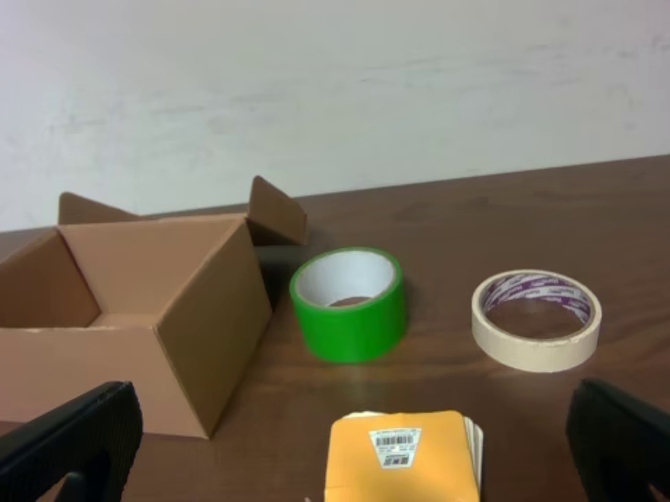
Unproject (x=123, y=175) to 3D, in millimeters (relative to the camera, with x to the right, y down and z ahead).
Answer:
(-305, -110, 661)

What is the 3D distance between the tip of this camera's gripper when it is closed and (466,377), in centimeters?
24.0

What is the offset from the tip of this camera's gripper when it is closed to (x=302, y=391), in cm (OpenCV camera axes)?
(-2.7, 6.7, 23.4)

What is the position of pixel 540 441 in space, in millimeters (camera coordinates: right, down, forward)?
(121, 112, 260)

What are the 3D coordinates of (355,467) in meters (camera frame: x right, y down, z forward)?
(0.011, 0.119, 0.248)

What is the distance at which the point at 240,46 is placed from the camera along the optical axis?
551 mm

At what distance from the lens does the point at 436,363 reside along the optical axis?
12.91 inches

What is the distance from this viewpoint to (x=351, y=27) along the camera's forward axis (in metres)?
0.525

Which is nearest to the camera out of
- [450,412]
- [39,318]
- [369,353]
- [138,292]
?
[450,412]

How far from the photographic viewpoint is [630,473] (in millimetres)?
73

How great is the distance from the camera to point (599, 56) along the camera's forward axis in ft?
1.671

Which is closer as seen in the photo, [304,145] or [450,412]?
[450,412]

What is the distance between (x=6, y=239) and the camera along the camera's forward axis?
27.74 inches

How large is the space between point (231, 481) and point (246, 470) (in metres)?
0.011

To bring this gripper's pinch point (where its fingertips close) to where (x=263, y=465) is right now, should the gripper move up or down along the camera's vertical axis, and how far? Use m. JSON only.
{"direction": "down", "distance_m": 0.098}

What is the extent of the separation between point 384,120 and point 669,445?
54.7cm

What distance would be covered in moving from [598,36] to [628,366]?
1.296ft

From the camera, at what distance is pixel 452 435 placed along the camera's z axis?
0.833 ft

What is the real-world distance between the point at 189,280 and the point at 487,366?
211mm

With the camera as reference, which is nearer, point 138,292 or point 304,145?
point 138,292

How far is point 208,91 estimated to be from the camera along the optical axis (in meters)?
0.584

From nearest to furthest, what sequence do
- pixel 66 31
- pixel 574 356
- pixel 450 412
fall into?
pixel 450 412 < pixel 574 356 < pixel 66 31

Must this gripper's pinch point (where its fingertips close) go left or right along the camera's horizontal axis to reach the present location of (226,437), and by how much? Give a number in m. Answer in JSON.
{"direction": "left", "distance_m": 0.075}

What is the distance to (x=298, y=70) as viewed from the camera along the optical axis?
0.557m

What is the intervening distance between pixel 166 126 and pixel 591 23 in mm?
535

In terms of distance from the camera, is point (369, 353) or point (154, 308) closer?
point (369, 353)

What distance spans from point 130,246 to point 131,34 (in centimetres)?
31.0
